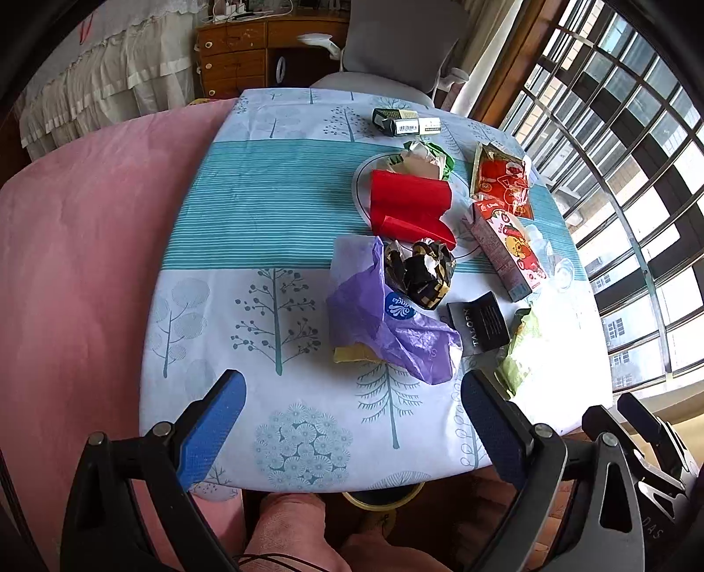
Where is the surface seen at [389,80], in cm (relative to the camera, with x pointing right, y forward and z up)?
(16.5, 87.9, 93.1)

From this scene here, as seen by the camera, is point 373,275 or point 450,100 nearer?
point 373,275

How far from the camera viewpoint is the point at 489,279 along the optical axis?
1.017ft

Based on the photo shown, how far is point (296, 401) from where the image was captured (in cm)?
22.4

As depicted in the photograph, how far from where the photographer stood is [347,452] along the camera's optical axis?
0.213 m

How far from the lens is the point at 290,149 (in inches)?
13.61

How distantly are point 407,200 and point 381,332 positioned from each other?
0.167 metres

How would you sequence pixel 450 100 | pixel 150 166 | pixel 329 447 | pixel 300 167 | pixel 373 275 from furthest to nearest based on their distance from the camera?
pixel 450 100 > pixel 150 166 > pixel 300 167 > pixel 329 447 > pixel 373 275

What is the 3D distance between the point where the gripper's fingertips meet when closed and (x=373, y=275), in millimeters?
80

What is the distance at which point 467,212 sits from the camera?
0.325m

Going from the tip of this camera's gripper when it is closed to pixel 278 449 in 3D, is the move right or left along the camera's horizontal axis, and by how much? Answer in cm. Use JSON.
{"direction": "left", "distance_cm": 6.3}

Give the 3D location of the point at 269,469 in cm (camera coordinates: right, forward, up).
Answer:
(-7.2, 19.6, -15.0)

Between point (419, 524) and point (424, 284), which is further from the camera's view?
point (419, 524)

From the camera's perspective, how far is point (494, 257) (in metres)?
0.309

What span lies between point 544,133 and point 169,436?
1234 millimetres

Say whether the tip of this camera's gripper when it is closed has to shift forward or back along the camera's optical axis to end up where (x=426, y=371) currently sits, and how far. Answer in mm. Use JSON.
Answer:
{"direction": "forward", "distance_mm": 65}

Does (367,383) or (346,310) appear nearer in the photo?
(346,310)

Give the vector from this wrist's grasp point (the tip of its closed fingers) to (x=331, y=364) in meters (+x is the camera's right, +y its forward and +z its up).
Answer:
(-0.018, 0.111, -0.026)

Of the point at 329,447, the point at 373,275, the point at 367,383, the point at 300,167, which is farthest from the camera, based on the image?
the point at 300,167

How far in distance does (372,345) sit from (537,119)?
4.050 ft

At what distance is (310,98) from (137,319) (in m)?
0.507

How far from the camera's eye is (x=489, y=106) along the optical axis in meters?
0.857

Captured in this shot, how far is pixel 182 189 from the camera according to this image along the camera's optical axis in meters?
0.448

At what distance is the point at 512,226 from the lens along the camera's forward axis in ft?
1.000

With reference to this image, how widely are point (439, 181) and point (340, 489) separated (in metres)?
0.334

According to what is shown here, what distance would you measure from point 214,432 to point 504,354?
0.861 ft

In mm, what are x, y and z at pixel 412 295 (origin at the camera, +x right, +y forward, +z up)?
(58, 248, 3)
